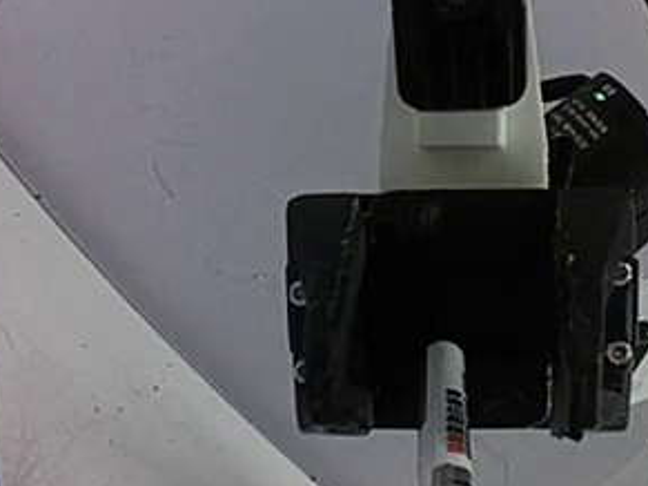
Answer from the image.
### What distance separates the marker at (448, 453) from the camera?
0.126 m or so.

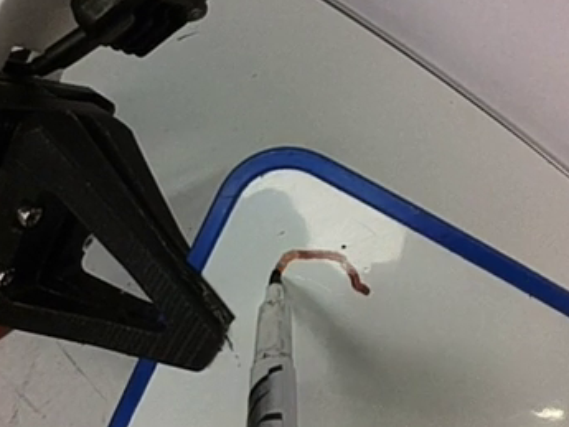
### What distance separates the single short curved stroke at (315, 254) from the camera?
0.142 m or so.

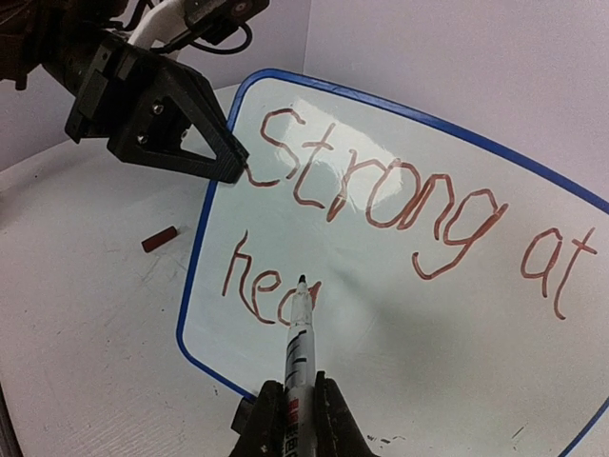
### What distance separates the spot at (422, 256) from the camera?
0.157 m or so.

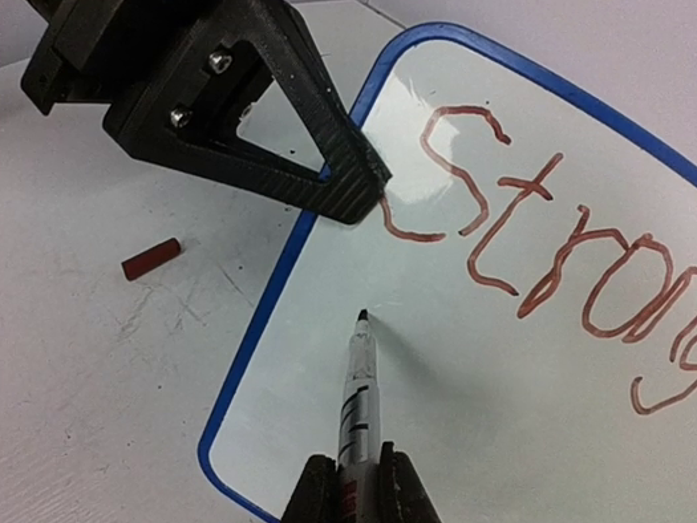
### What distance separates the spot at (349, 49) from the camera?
0.533 m or so.

